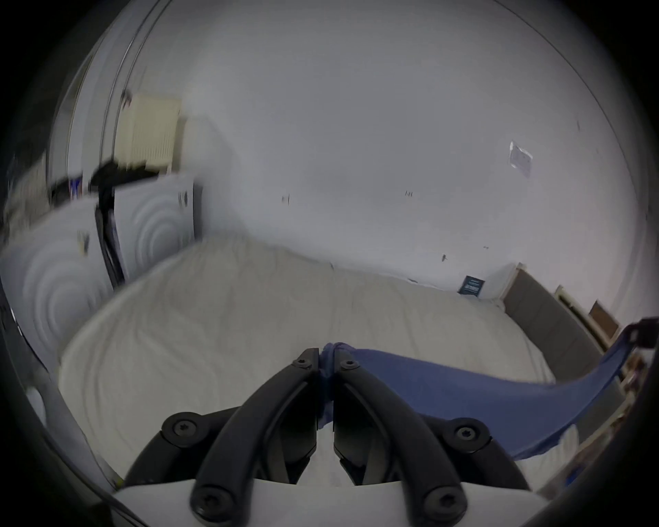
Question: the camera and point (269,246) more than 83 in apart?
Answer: nope

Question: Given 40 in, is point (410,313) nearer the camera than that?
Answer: yep

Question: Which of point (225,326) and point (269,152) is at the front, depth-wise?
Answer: point (225,326)

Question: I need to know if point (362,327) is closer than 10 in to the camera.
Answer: nope

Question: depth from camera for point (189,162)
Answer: 39.3 in

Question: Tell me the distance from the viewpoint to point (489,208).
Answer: 34.4 in

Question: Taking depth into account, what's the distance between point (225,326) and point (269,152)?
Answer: 35.9 in

